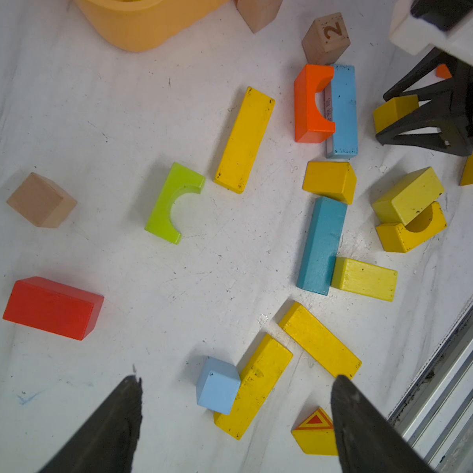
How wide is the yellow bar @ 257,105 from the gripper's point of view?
0.029m.
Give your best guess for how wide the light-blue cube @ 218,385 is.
0.035m.
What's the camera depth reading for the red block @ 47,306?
0.205m.
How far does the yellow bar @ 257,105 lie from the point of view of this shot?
0.253m.
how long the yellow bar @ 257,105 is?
0.092m.
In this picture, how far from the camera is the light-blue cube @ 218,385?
0.230m.
